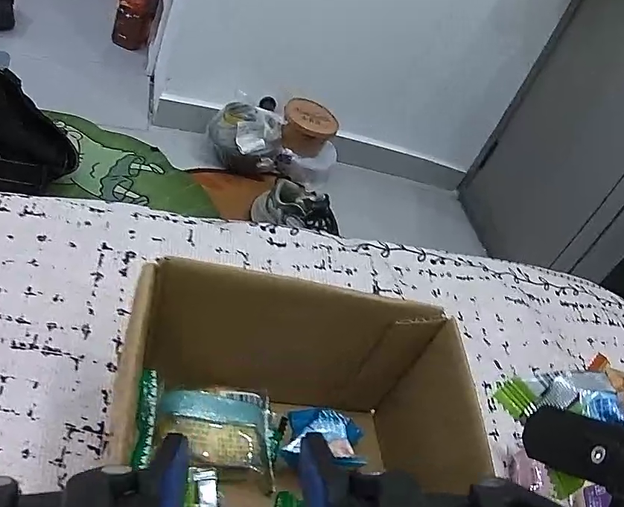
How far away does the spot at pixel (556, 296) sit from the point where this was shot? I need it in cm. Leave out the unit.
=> 51
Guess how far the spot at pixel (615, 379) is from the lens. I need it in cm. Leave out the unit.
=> 38
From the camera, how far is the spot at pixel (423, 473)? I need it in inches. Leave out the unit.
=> 10
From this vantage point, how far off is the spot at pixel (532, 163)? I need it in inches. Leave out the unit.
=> 55
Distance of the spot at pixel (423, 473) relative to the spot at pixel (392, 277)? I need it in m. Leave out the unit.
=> 0.19
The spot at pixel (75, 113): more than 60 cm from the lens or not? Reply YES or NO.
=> YES.
